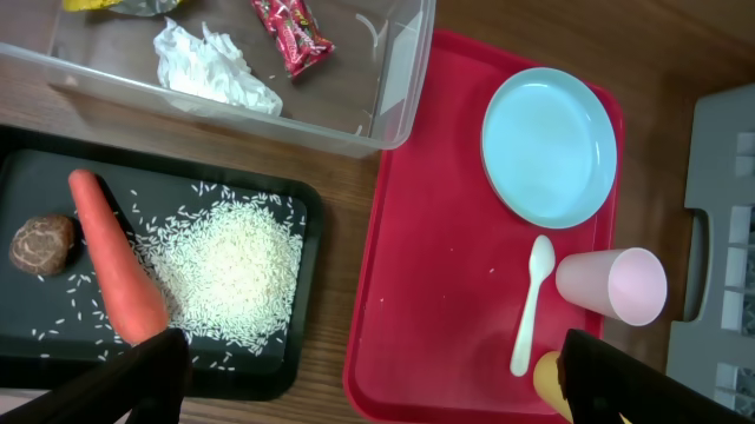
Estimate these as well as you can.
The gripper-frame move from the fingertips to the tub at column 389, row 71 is 0 inches right, 1 inch up and 13 inches forward.
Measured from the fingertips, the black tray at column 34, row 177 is 14 inches away.
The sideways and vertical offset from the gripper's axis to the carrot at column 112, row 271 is 8 inches left and 4 inches down.
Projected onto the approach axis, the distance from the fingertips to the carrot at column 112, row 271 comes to 7 inches.
